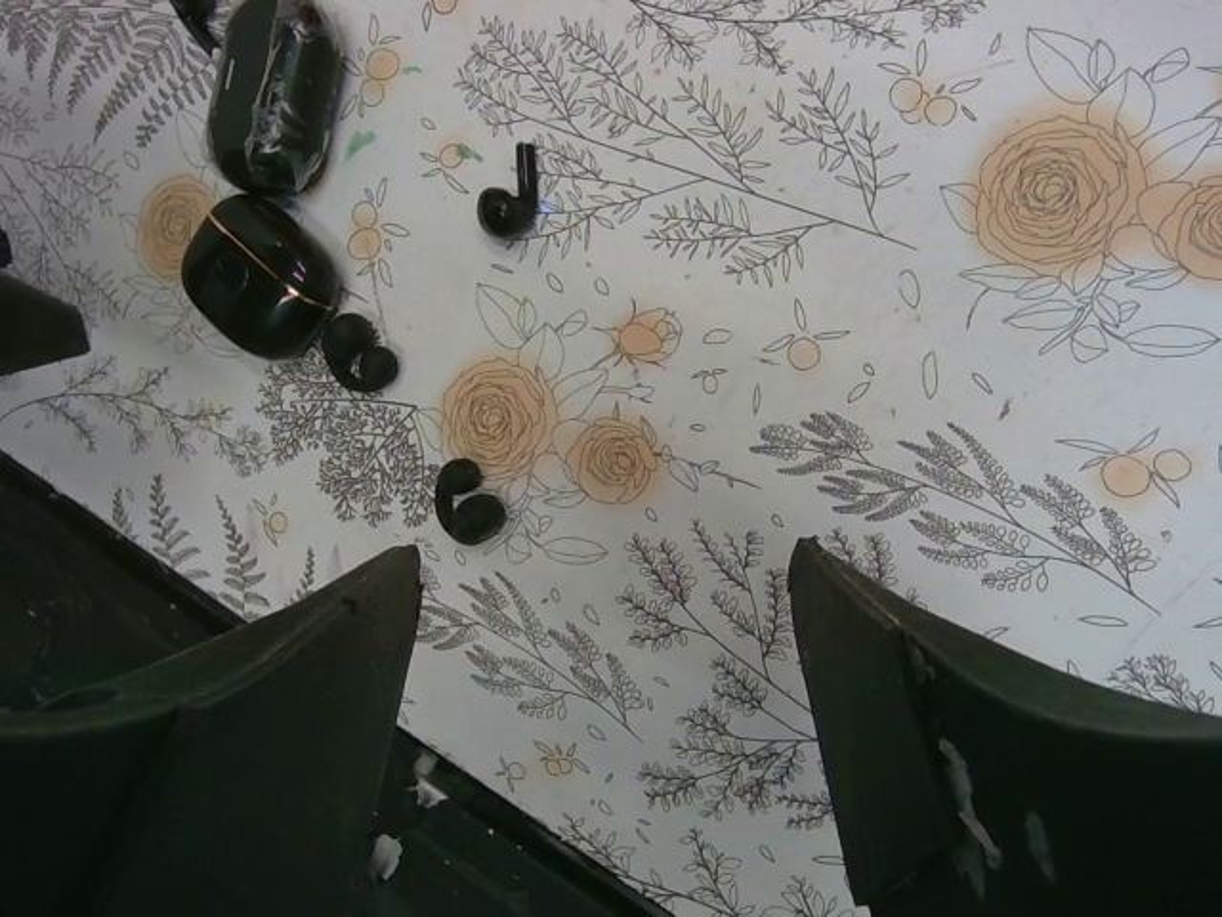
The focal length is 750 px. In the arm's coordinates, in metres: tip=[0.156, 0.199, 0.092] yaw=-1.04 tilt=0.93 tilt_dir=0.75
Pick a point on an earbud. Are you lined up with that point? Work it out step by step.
Earbud: pixel (478, 516)
Where the gripper would land if lowered straight down: (683, 536)
Error right in the image ≈ -0.062 m
Error up in the image ≈ 0.005 m
Image right, in the arm's axes = (cos(yaw), sin(yaw)) = (cos(-1.04), sin(-1.04)) = (0.506, -0.862)
Image up, in the arm's axes = (-sin(yaw), cos(yaw)) = (0.862, 0.506)
Move = error right · image right + error up · image up = -0.062 · (0.506, -0.862) + 0.005 · (0.862, 0.506) = (-0.027, 0.056) m
Goal = tip + move = (0.156, 0.199) + (-0.027, 0.056) = (0.129, 0.255) m
Length of the move = √((-0.027)² + 0.056²) = 0.062 m
Lined up (within 0.02 m)? 0.062 ≥ 0.02, so no
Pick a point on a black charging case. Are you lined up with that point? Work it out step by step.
Black charging case: pixel (260, 276)
Where the gripper would land if lowered straight down: (683, 536)
Error right in the image ≈ -0.133 m
Error up in the image ≈ 0.082 m
Image right, in the arm's axes = (cos(yaw), sin(yaw)) = (cos(-1.04), sin(-1.04)) = (0.506, -0.862)
Image up, in the arm's axes = (-sin(yaw), cos(yaw)) = (0.862, 0.506)
Move = error right · image right + error up · image up = -0.133 · (0.506, -0.862) + 0.082 · (0.862, 0.506) = (0.003, 0.156) m
Goal = tip + move = (0.156, 0.199) + (0.003, 0.156) = (0.159, 0.355) m
Length of the move = √(0.003² + 0.156²) = 0.156 m
Lined up (within 0.02 m)? 0.156 ≥ 0.02, so no
